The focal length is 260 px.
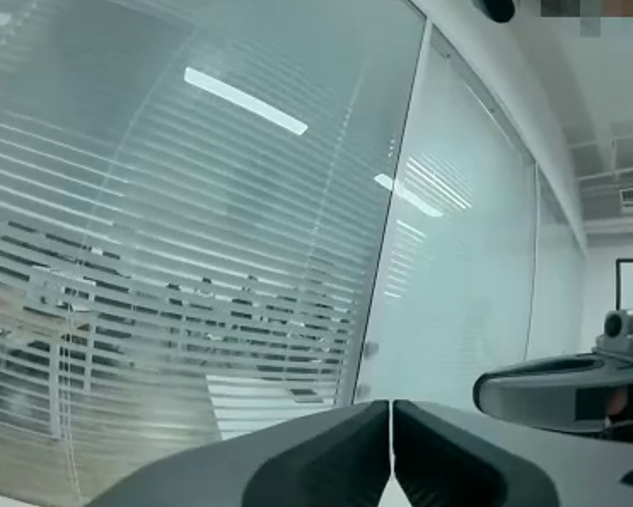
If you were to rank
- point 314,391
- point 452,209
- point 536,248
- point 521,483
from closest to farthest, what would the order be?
point 521,483
point 314,391
point 452,209
point 536,248

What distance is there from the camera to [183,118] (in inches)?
15.82

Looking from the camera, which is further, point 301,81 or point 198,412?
point 301,81

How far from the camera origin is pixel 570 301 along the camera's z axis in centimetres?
154.8

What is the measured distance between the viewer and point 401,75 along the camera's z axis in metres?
0.640

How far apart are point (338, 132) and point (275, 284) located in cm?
33.9

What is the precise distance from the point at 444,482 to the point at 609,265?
4037 mm

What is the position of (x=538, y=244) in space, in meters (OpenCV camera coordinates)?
(1.217, -0.082, 1.094)

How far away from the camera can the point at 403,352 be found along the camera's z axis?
56.5cm

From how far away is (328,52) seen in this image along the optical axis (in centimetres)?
53.3

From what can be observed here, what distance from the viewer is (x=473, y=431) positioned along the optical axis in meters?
0.061

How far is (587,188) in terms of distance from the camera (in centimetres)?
212.9

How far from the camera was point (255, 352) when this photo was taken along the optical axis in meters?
0.429

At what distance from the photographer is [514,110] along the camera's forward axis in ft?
3.456

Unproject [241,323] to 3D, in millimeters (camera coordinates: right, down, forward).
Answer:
(-126, 112, 425)

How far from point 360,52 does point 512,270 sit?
1015 millimetres

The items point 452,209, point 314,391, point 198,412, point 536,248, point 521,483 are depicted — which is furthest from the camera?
point 536,248

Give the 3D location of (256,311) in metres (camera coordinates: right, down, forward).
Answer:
(-0.102, 0.095, 0.437)

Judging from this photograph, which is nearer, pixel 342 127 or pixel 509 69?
pixel 342 127

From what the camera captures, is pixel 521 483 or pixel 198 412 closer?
pixel 521 483

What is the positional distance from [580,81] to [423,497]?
2843mm

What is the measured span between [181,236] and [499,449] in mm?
440

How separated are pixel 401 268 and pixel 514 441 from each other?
1.827 ft
